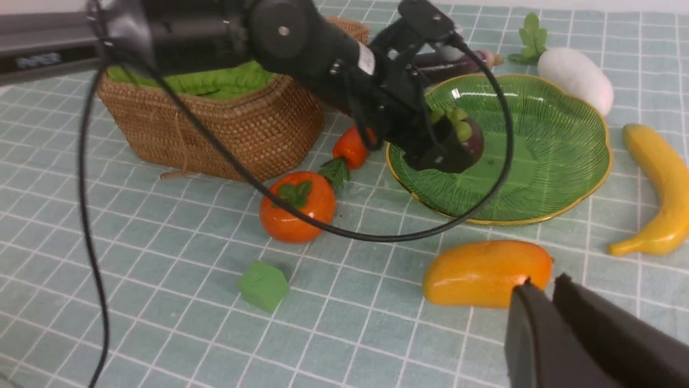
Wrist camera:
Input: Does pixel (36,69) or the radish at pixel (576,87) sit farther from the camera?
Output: The radish at pixel (576,87)
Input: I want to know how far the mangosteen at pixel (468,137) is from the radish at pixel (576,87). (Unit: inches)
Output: Roughly 9 inches
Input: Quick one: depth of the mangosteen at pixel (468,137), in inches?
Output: Roughly 18 inches
